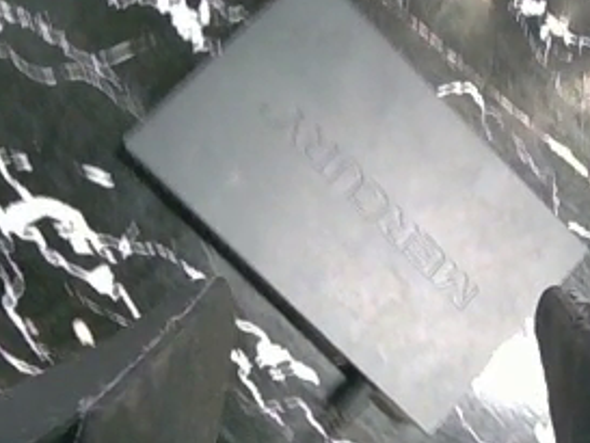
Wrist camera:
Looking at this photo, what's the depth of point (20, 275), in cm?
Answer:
33 cm
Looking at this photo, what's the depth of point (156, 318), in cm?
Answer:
13 cm
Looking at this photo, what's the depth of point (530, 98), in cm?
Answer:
36 cm
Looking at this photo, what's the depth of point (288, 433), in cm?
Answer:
34 cm
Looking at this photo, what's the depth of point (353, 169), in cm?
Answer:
32 cm
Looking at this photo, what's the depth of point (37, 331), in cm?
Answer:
33 cm
